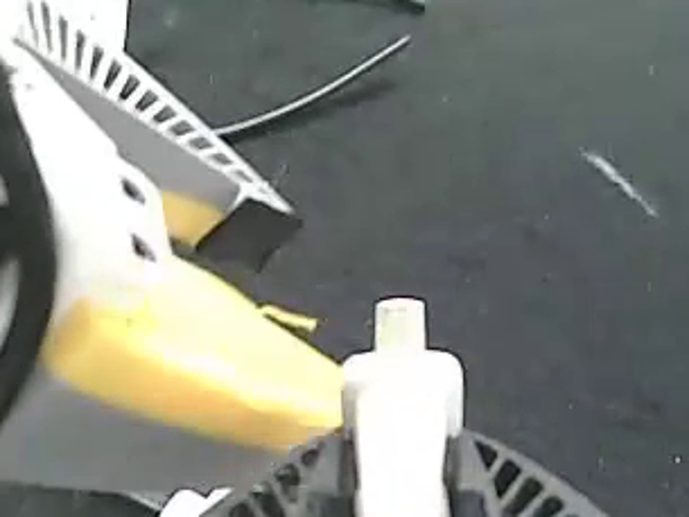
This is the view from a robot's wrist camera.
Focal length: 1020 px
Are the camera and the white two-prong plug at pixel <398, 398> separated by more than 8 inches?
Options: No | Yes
No
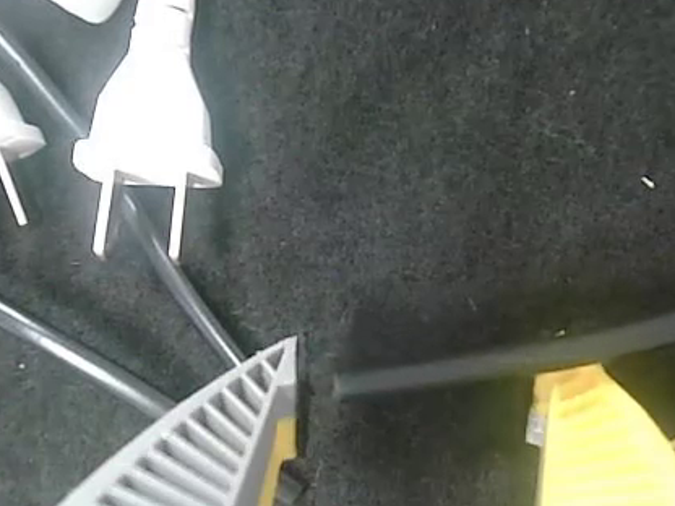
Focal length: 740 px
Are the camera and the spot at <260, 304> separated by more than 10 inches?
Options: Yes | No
No
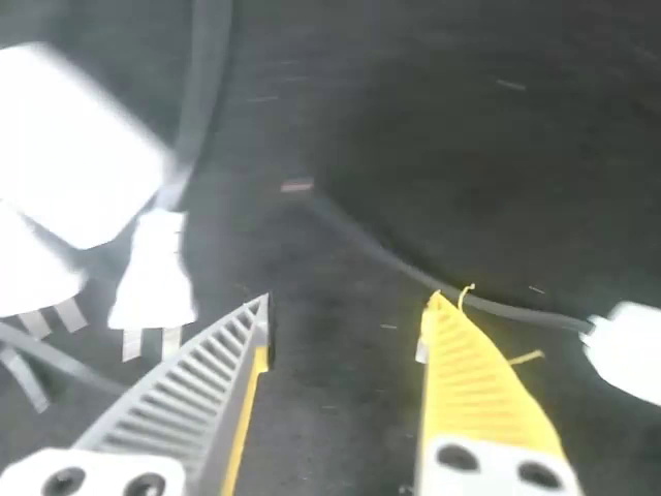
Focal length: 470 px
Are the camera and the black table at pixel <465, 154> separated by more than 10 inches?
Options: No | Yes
No
